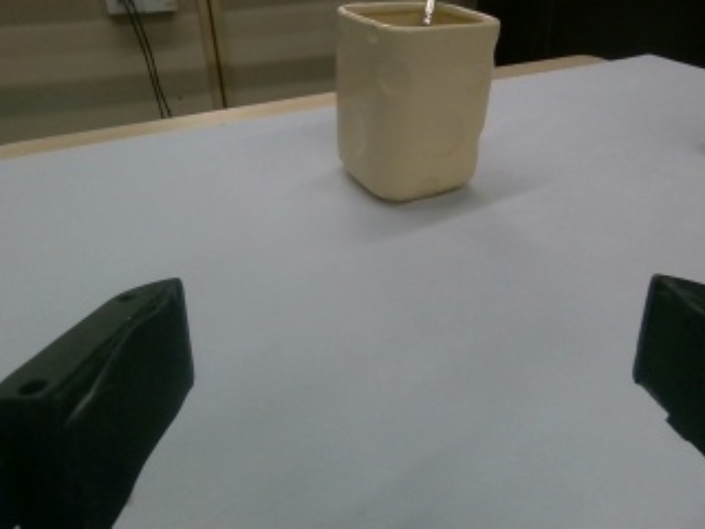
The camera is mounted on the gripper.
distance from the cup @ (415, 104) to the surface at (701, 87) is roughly 46.2 cm
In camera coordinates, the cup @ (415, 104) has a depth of 27.3 cm.
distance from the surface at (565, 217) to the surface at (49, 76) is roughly 133.9 cm
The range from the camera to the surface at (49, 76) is 120.5 cm.
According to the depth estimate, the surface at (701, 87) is 53.3 cm from the camera.
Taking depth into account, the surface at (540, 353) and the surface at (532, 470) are 6.0 cm apart.
